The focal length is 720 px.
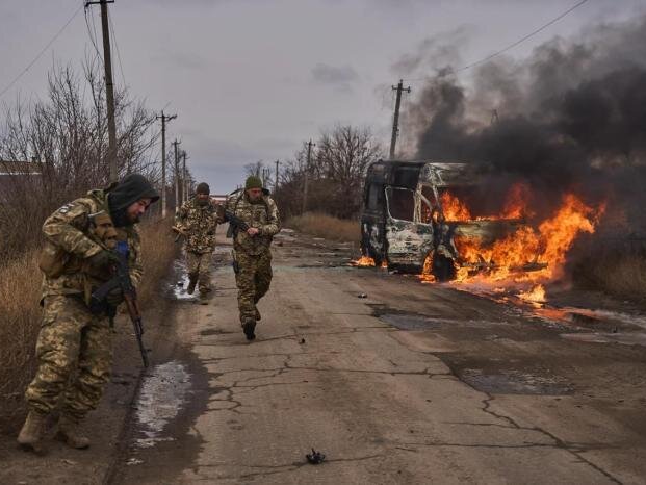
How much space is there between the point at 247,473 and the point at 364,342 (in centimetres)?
401

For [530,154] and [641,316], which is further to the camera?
[530,154]

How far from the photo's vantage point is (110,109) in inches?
594

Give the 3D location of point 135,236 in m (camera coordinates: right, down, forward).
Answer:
(-1.24, -0.04, 4.80)

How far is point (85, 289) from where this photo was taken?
4335 mm

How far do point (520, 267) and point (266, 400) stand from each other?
354 inches

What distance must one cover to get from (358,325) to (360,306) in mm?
1624

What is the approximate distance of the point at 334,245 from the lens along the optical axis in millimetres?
28141

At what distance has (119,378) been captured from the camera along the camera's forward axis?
6.22 meters

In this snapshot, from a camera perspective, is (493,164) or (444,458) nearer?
(444,458)

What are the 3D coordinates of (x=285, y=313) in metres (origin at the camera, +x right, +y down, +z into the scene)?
(-0.51, 0.97, 9.83)

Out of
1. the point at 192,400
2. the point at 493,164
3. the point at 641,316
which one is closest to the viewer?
the point at 192,400

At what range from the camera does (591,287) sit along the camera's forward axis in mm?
12847

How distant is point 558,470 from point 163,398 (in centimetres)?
304

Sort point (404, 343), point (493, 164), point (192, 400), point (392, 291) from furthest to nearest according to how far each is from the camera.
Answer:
point (493, 164) → point (392, 291) → point (404, 343) → point (192, 400)

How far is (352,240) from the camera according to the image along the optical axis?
2980 cm

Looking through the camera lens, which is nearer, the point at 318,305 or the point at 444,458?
the point at 444,458

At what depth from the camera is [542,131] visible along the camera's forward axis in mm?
15535

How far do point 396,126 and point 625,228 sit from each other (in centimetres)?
1826

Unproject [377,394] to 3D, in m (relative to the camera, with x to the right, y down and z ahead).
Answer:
(0.43, 1.22, 5.82)

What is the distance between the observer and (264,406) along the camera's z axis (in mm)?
5465

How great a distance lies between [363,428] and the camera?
493cm

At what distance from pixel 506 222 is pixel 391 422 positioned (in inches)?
374
